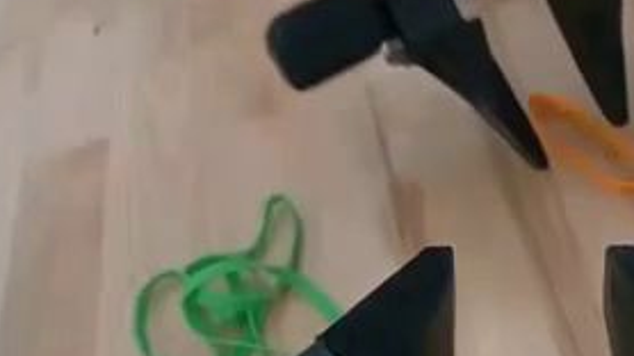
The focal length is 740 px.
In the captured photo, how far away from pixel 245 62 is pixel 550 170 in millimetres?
185

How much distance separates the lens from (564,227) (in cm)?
29.1

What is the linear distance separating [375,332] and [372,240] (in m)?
0.245

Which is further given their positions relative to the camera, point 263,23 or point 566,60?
point 263,23

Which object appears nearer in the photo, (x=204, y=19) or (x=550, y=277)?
(x=550, y=277)

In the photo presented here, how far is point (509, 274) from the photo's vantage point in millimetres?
288

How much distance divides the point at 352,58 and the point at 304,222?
0.346 feet

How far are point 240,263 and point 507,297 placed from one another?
0.114 m

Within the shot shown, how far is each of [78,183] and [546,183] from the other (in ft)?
0.775

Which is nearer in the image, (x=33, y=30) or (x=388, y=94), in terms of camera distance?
(x=388, y=94)

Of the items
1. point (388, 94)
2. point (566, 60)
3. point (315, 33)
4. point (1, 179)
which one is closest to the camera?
point (315, 33)

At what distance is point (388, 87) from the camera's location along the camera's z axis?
1.211 ft

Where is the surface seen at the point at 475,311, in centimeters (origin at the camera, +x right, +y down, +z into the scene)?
(6.2, 5.2, 28.4)

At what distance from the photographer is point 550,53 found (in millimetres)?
346

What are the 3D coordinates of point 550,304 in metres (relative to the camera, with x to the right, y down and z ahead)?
(0.090, 0.049, 0.274)

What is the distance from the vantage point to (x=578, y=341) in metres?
0.262

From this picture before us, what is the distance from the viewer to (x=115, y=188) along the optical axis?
0.393m

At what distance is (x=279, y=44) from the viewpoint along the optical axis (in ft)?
0.829

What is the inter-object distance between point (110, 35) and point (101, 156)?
97mm

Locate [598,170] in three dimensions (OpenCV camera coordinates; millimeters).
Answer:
(120, -3, 300)

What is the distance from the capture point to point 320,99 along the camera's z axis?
38.1 cm

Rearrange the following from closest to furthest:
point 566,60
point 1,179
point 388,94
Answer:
point 566,60 < point 388,94 < point 1,179

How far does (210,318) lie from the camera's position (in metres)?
0.324
